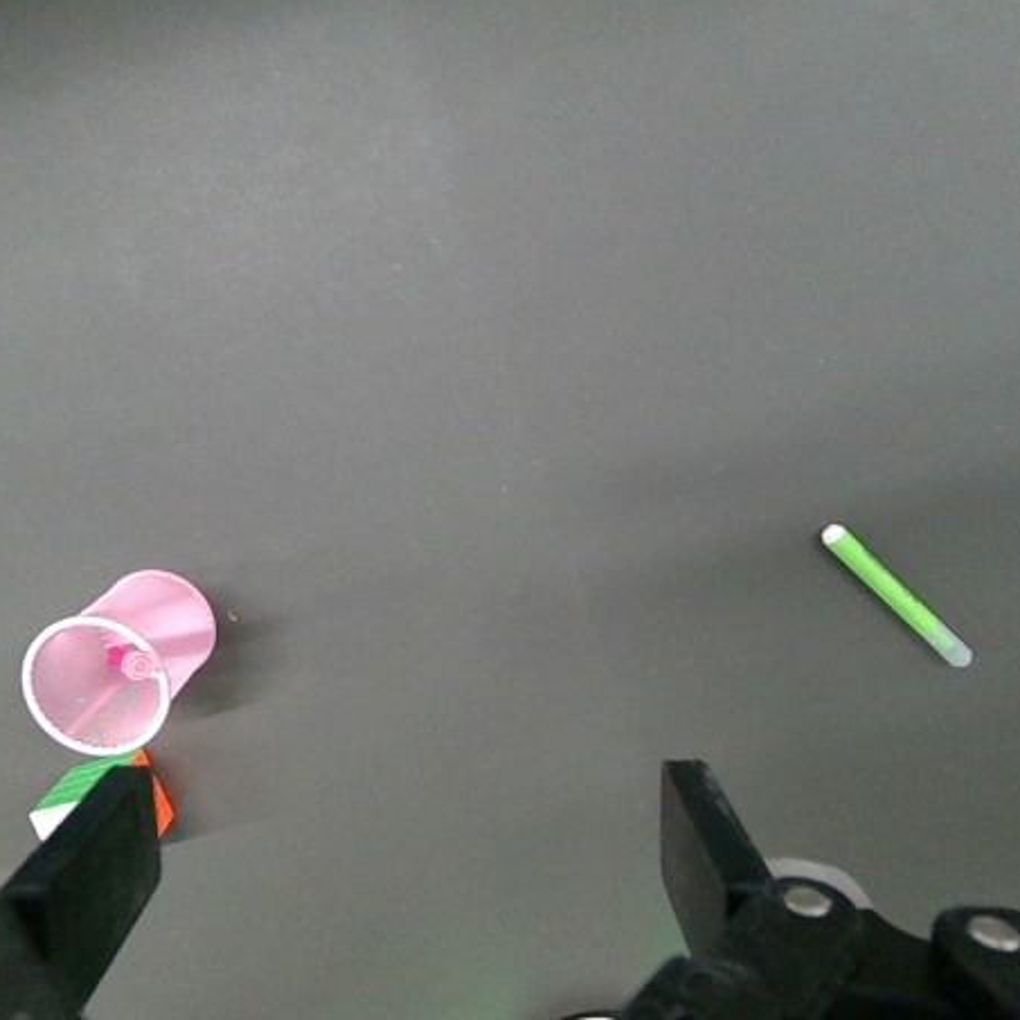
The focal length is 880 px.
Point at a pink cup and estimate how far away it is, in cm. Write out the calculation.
Pixel: (106, 669)
Edge pixels: (39, 723), (210, 611)
Apparent size = √((210 - 39)² + (723 - 611)²) = 204 px
Real size ≈ 12.4 cm
Depth = focal length × real size / apparent size = 880 × 12.4 / 204 = 53.5 cm
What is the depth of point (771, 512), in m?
0.56
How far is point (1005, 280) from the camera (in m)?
0.52
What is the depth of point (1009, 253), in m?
0.52
